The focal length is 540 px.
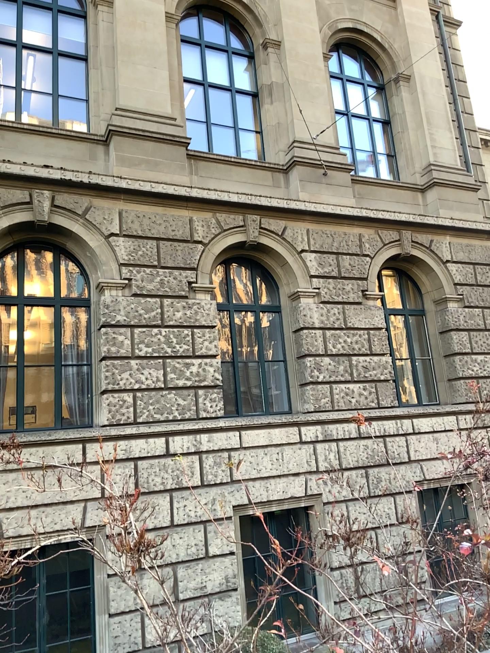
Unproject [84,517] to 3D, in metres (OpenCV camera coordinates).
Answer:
(-0.57, 0.71, 1.93)

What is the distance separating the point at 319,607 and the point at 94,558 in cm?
80

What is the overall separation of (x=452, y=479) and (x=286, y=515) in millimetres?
904

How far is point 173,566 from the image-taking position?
78.0 inches

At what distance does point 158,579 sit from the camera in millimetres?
1944

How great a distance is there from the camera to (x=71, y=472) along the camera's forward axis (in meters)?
1.94

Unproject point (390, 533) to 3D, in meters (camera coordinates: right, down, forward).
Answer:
(0.69, 1.01, 2.55)

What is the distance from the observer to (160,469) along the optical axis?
203 cm

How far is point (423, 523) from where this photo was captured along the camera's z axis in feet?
8.55

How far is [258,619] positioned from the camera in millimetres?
1956

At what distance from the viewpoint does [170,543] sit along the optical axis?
199cm

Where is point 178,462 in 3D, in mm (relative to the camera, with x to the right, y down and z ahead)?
(-251, 548, 2084)

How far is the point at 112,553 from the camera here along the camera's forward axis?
65.0 inches

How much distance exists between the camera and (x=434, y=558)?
7.87 ft
